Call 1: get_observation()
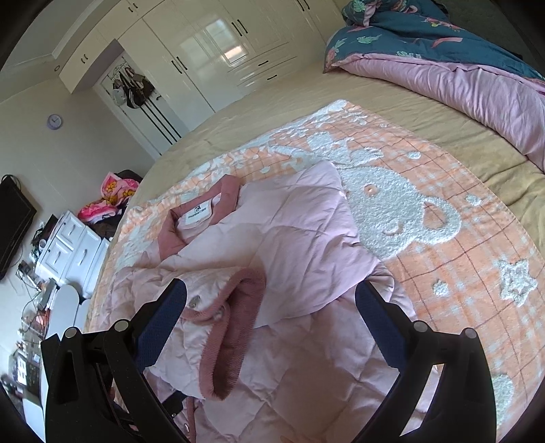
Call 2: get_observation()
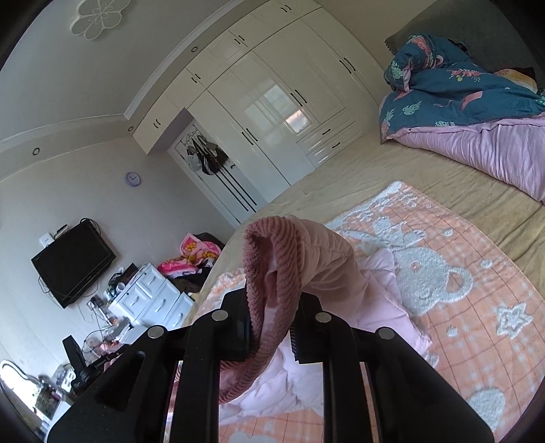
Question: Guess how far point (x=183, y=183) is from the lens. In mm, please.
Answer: Approximately 3226 millimeters

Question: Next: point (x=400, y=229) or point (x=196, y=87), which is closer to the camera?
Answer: Point (x=400, y=229)

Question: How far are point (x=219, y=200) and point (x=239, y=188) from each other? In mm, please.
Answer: Approximately 456 millimeters

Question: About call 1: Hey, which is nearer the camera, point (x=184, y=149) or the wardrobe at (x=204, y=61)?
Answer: Point (x=184, y=149)

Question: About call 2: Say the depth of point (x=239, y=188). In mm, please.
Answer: Approximately 3401 millimeters

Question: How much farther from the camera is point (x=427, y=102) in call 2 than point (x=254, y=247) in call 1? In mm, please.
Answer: 332 millimeters

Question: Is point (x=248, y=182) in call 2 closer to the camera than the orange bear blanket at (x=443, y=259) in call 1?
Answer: No

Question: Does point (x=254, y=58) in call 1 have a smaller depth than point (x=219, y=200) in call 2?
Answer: Yes

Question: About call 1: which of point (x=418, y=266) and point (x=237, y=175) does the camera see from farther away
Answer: Point (x=237, y=175)

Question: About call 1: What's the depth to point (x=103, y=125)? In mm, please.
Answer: Approximately 2007 millimeters

